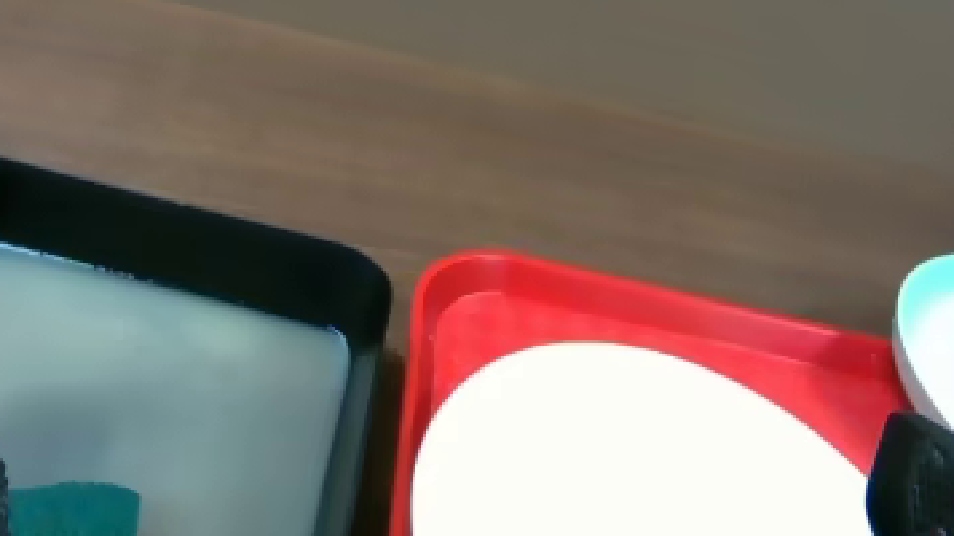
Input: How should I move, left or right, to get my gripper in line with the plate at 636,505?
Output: right
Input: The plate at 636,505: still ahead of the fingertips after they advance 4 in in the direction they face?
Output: yes
